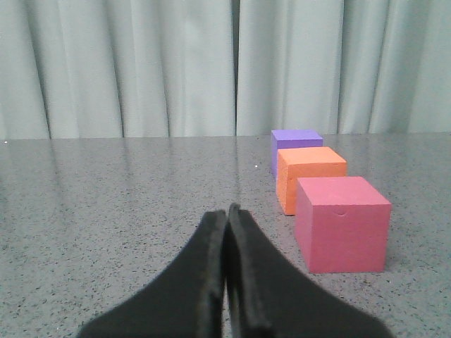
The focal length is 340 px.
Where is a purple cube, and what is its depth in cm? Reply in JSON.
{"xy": [284, 139], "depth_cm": 46.1}
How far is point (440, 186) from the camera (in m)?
0.448
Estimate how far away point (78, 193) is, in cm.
45.4
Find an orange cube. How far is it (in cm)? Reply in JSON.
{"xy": [317, 161], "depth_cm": 36.5}
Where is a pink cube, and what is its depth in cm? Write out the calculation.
Position in the image: (342, 213)
Edge pixels: (343, 177), (343, 272)
Size in the image = 272 − 177 = 95 px
Real size ≈ 8.1 cm
Distance = focal length × real size ÷ size in the image = 340 × 8.1 ÷ 95 = 29.0 cm
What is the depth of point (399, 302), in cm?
24.6
